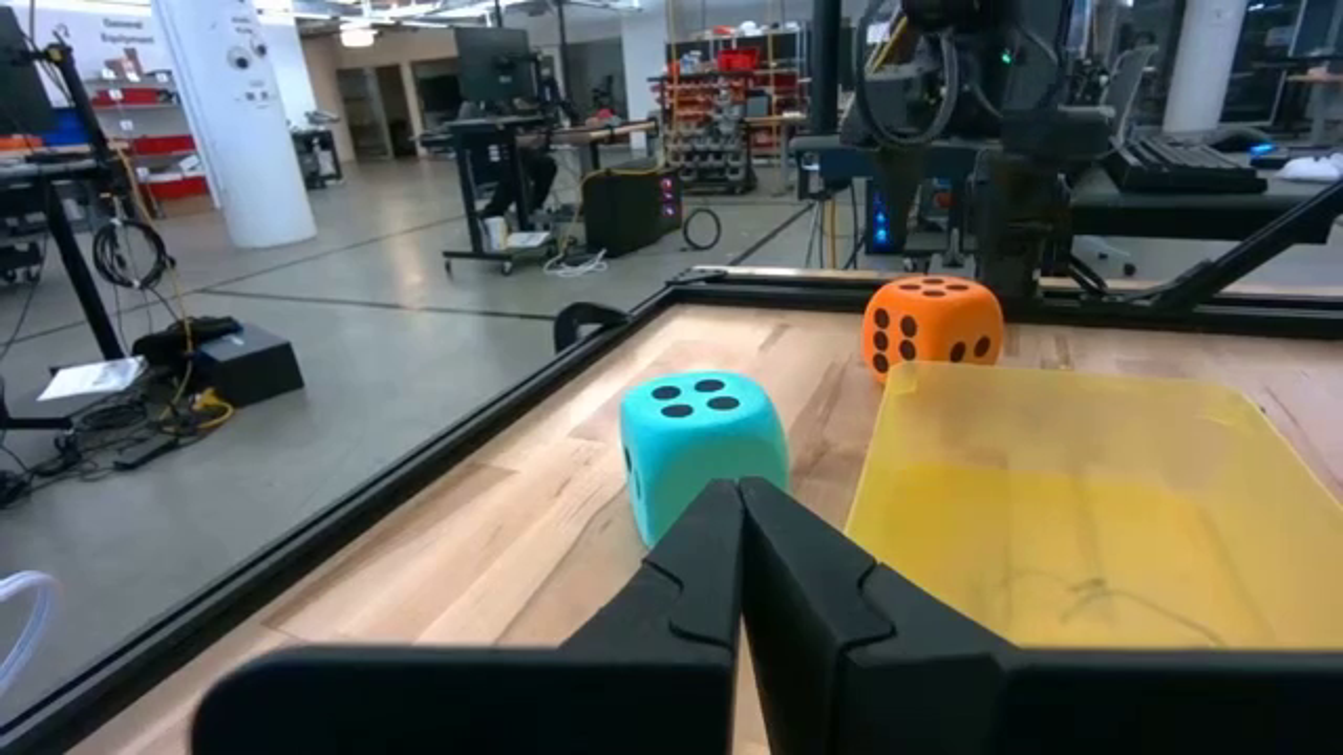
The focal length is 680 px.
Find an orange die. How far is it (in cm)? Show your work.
Location: (934, 313)
Edge pixels: (864, 334), (1000, 312)
Size in pixels = sqrt((1000 - 864)^2 + (334 - 312)^2) = 138 px
Physical size ≈ 10.5 cm
Depth = focal length * physical size / size in pixels = 680 * 10.5 / 138 = 51.7 cm
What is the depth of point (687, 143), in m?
5.419
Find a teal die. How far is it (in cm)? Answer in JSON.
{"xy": [701, 430], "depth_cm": 34.6}
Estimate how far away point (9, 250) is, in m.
4.423
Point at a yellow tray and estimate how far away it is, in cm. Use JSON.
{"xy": [1102, 510], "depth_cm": 38.5}
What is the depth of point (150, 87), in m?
4.951
